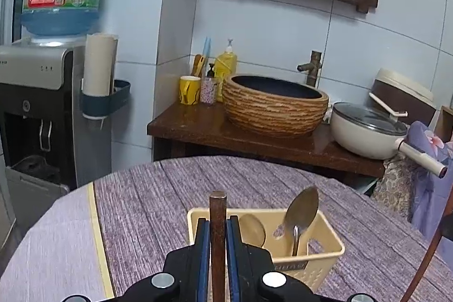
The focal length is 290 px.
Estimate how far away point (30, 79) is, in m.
0.646
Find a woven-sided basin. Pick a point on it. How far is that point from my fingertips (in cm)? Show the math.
Where the fingertips would meet: at (217, 226), depth ~ 13.1 cm
Woven-sided basin: at (264, 105), depth ~ 84.5 cm
Ahead = object depth - fingertip depth = 84.5 - 13.1 = 71.4 cm
Right of the fingertips ~ 14.0 cm
Down from the fingertips ~ -17.5 cm
Distance = sqrt(ahead**2 + right**2 + down**2) = sqrt(71.4**2 + 14.0**2 + (-17.5)**2) = 74.8 cm
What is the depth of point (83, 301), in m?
0.062
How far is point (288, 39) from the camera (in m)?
1.139
